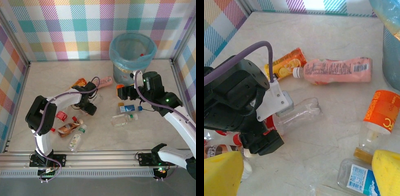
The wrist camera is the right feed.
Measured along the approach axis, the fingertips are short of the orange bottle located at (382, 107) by 21.0 cm.
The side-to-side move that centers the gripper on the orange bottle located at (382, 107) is 15.2 cm to the right.
